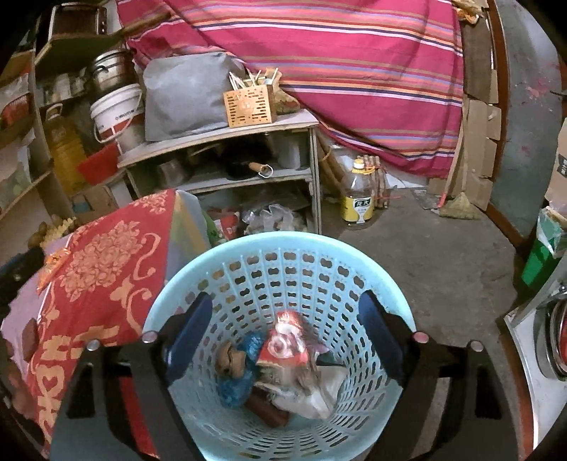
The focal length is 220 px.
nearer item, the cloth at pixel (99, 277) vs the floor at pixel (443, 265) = cloth
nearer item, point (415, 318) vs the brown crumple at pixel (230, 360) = brown crumple at pixel (230, 360)
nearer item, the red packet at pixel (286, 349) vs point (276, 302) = red packet at pixel (286, 349)
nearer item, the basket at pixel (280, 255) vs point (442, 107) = basket at pixel (280, 255)
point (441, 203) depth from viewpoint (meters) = 1.04
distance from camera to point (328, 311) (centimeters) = 29
